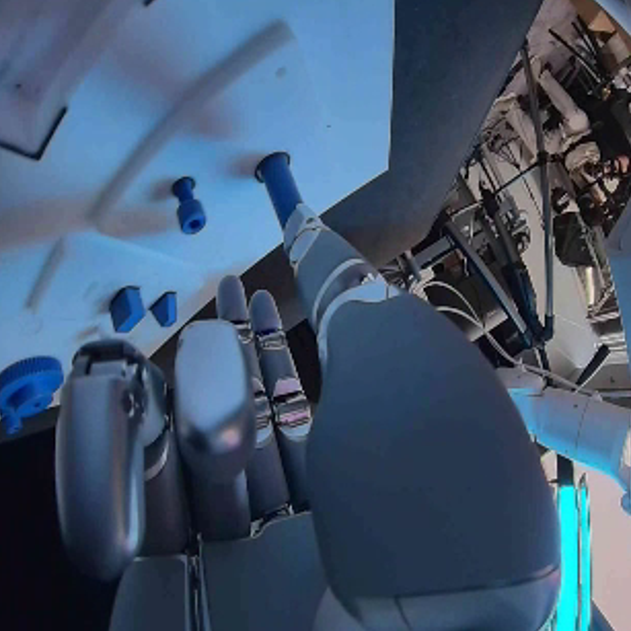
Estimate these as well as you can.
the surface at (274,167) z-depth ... 142 millimeters
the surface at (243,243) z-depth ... 218 millimeters
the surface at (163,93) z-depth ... 85 millimeters
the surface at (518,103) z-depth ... 1738 millimeters
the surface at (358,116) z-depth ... 160 millimeters
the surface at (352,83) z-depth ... 133 millimeters
